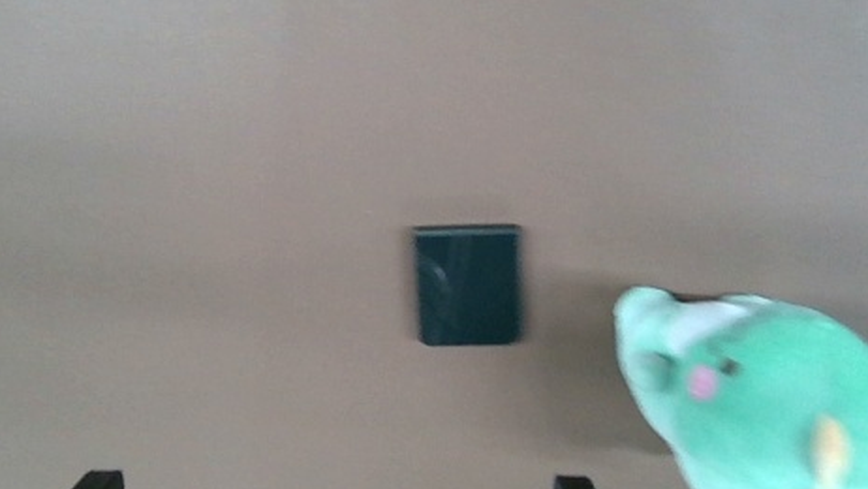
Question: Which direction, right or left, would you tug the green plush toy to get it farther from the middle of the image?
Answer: right

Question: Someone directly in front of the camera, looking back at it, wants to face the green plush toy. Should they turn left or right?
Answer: left

